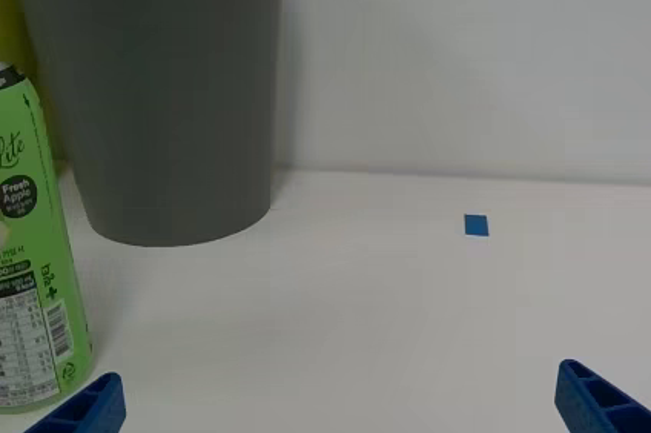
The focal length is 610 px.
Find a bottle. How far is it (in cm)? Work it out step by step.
Position in the image: (19, 287)
Edges: (33, 86), (33, 409)
Size in pixels = 409 − 86 = 323 px
Real size ≈ 16.0 cm
Distance from the camera = focal length × real size / size in pixels = 610 × 16.0 / 323 = 30.2 cm
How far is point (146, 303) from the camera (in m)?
0.396
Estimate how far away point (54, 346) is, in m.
0.299
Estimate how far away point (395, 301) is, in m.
0.402
